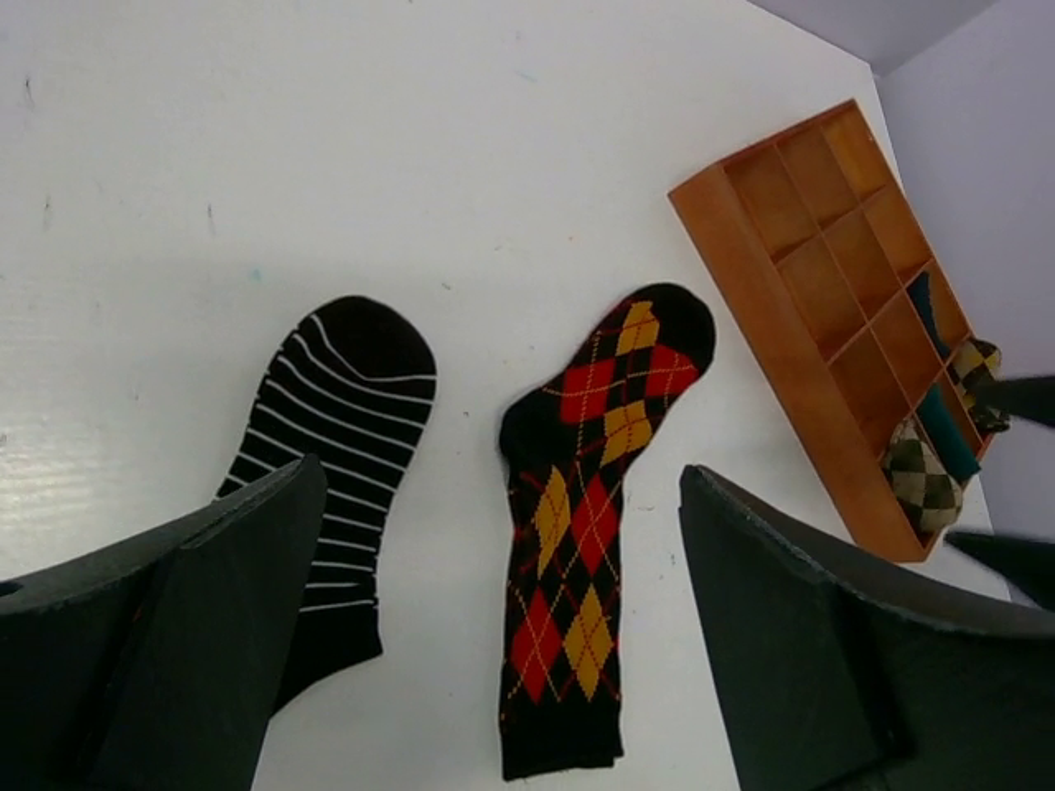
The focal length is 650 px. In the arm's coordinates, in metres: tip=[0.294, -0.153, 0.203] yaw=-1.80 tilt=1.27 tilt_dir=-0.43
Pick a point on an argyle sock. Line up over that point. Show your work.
Argyle sock: pixel (572, 435)
Spot straight below the gripper: (295, 543)
Error right in the image ≈ 0.147 m
Error up in the image ≈ 0.072 m
Image right, in the arm's axes = (cos(yaw), sin(yaw)) = (cos(-1.80), sin(-1.80)) = (-0.227, -0.974)
Image up, in the arm's axes = (-sin(yaw), cos(yaw)) = (0.974, -0.227)
Move = error right × image right + error up × image up = 0.147 × (-0.227, -0.974) + 0.072 × (0.974, -0.227) = (0.037, -0.160) m
Target = tip + move = (0.294, -0.153) + (0.037, -0.160) = (0.331, -0.313) m
Distance to move = √(0.037² + (-0.160)²) = 0.164 m
Lined up before moving (within 0.02 m)? 0.164 ≥ 0.02, so no
